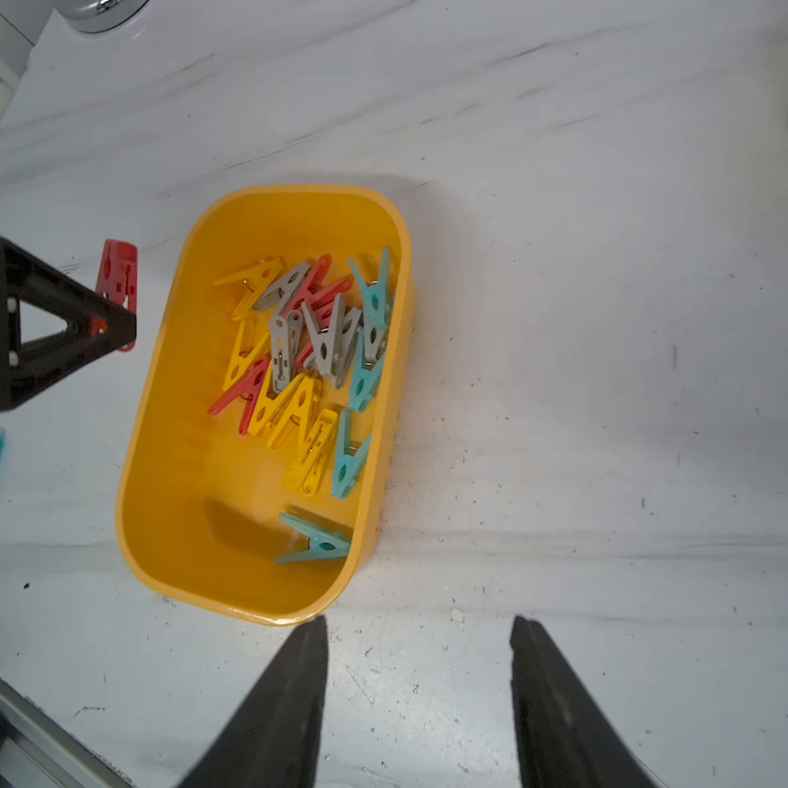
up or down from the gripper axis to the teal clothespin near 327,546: down
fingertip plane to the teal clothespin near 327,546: 15.6 centimeters
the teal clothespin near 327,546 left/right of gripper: left
